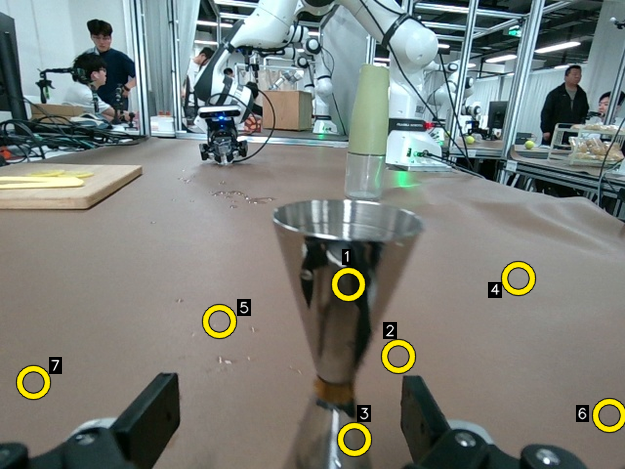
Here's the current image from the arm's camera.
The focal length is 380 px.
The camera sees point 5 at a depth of 269mm.
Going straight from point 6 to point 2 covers 113mm.
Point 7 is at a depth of 201mm.
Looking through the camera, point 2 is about 242mm away.
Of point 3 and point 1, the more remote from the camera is point 3.
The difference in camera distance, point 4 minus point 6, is 176mm.
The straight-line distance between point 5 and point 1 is 188mm.
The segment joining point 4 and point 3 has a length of 303mm.
